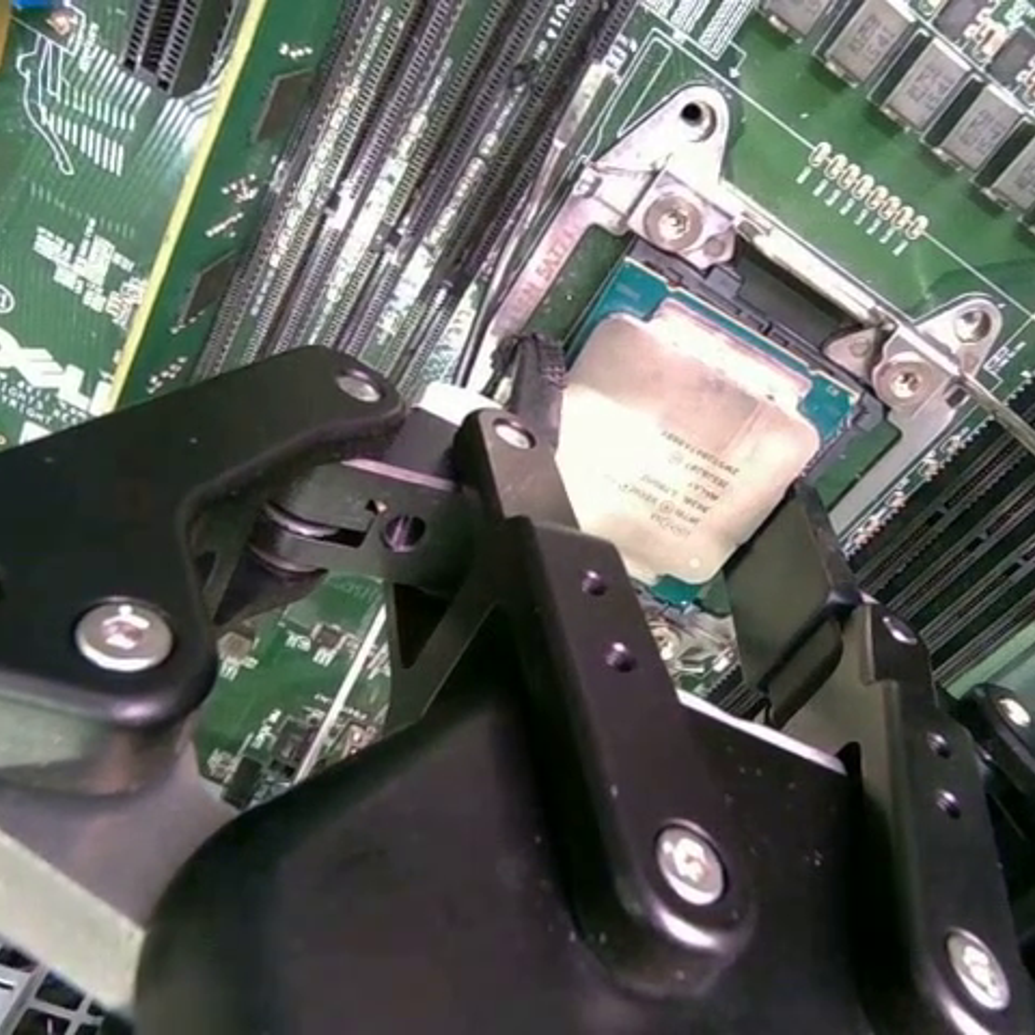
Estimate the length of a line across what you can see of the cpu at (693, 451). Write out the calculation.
Actual size ≈ 4.3 cm
Edge pixels: (565, 375), (776, 501)
Size in pixels = √((776 − 565)² + (501 − 375)²) = 246 px
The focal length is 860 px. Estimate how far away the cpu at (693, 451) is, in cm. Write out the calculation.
Depth = focal length × actual size / size in pixels = 860 × 4.3 / 246 = 15.0 cm
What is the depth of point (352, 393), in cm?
10.5
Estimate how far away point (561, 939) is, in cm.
6.1
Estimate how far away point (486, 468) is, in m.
0.107
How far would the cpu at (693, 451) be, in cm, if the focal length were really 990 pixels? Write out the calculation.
Depth = focal length × actual size / size in pixels = 990 × 4.3 / 246 = 17.3 cm
